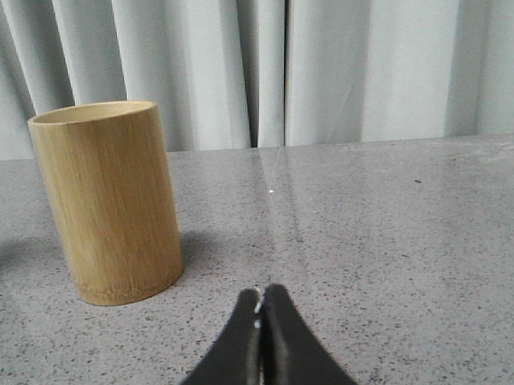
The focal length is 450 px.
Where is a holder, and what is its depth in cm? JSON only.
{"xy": [109, 200], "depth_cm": 27.9}
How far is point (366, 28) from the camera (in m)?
0.642
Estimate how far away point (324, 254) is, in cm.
35.4
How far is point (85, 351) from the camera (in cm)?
26.7
